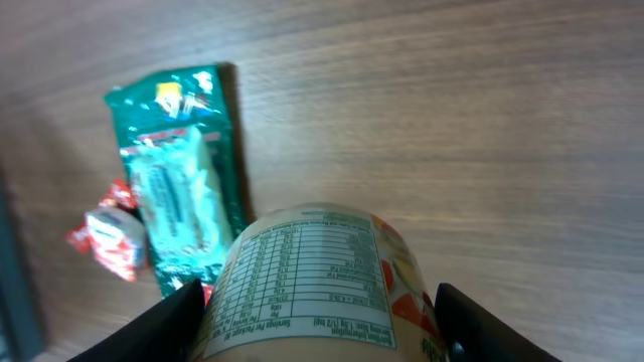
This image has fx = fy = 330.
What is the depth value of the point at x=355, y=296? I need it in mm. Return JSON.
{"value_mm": 69}

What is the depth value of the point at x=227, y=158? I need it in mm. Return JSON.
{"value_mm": 281}

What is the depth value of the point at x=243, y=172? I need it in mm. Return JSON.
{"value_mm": 293}

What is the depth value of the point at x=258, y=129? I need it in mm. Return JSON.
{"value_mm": 277}

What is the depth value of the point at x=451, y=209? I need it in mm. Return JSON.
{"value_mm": 237}

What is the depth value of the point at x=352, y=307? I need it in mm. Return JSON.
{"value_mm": 66}

